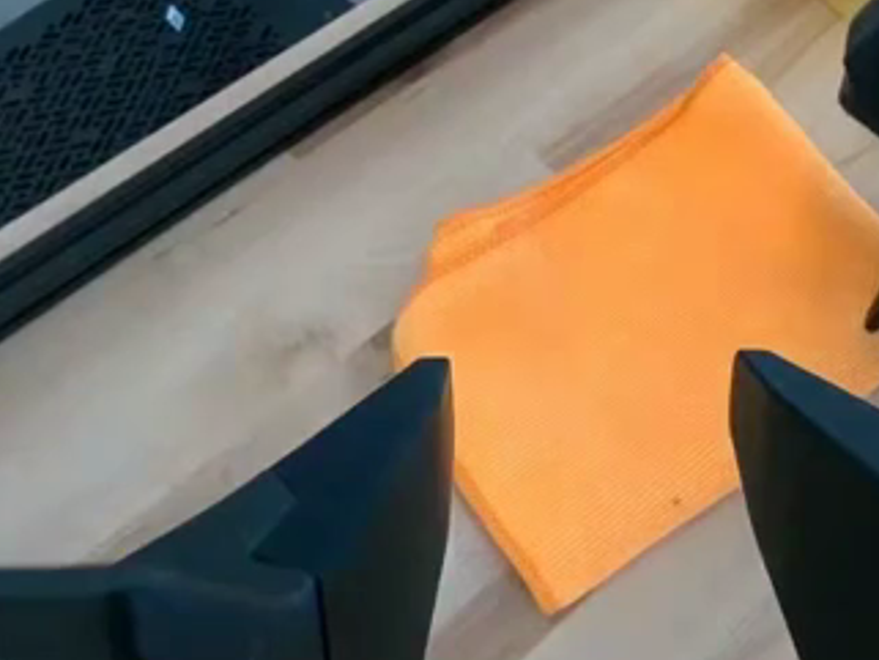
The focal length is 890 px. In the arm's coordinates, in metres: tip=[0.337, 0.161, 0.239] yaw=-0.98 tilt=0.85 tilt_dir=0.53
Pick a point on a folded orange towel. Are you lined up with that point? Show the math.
Folded orange towel: pixel (677, 324)
Spot straight below the gripper: (487, 610)
Gap right in the picture ≈ 0.077 m
Gap up in the picture ≈ 0.112 m
Picture right, in the arm's axes = (cos(yaw), sin(yaw)) = (cos(-0.98), sin(-0.98)) = (0.557, -0.830)
Picture up, in the arm's axes = (-sin(yaw), cos(yaw)) = (0.830, 0.557)
Move = gap right · picture right + gap up · picture up = 0.077 · (0.557, -0.830) + 0.112 · (0.830, 0.557) = (0.136, -0.002) m
Goal = tip + move = (0.337, 0.161) + (0.136, -0.002) = (0.473, 0.159) m
Length of the move = √(0.136² + (-0.002)²) = 0.136 m
Lined up (within 0.02 m)? 0.136 ≥ 0.02, so no
